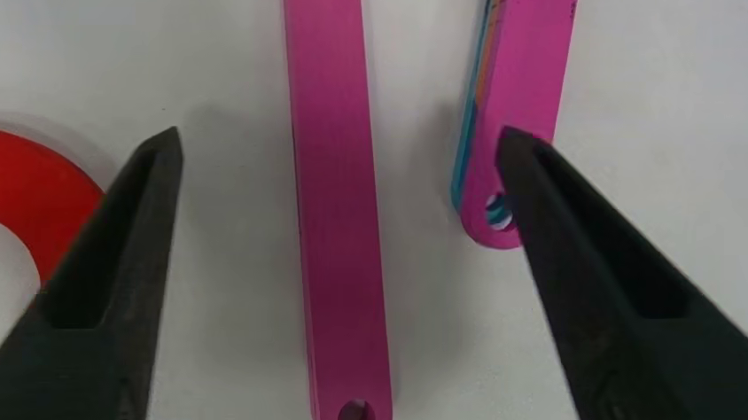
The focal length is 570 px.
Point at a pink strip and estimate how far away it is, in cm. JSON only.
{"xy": [346, 340], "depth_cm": 12.8}
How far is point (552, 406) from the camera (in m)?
0.145
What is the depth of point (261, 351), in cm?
13.2
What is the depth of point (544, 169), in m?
0.104
